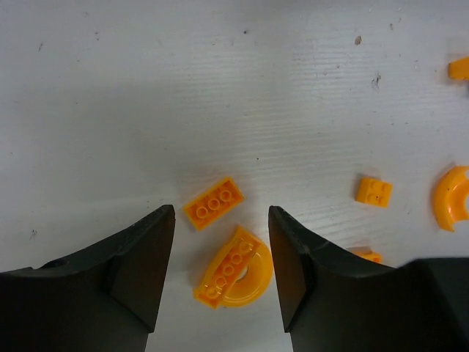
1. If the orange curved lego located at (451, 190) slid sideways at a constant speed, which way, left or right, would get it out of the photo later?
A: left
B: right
A
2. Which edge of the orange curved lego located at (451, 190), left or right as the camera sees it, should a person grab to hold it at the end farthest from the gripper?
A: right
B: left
A
